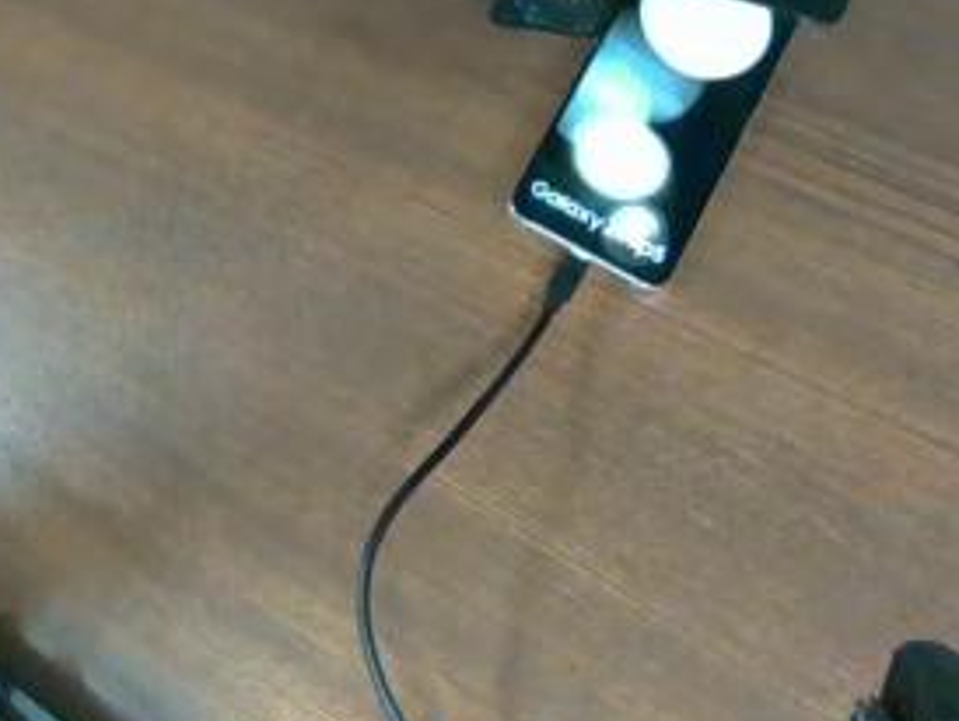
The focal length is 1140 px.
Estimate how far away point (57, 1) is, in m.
0.620
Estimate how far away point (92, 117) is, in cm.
57.9
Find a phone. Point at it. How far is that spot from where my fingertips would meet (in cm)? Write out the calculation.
Where the fingertips would meet: at (334, 691), depth ≈ 9.5 cm
Phone: at (638, 148), depth ≈ 47.5 cm
Ahead = object depth − fingertip depth = 47.5 − 9.5 = 38.0 cm
Right of the fingertips ≈ 12.6 cm
Down from the fingertips ≈ -8.7 cm
Total distance = √(ahead² + right² + down²) = √(38.0² + 12.6² + (-8.7)²) = 41.0 cm
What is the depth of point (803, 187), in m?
0.455
